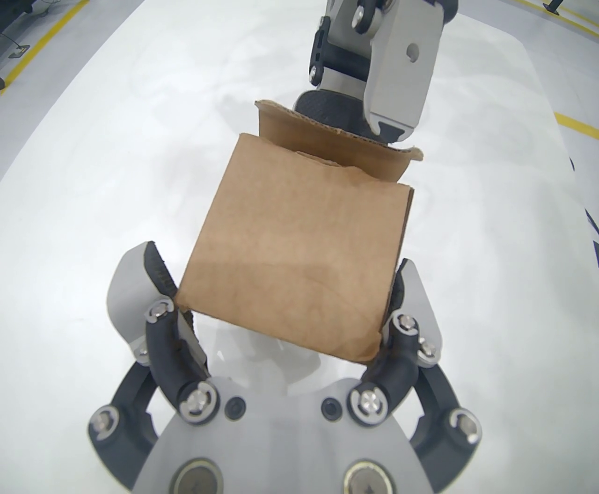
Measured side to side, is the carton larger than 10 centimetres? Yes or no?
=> no
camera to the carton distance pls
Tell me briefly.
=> Looks like 9.2 centimetres.
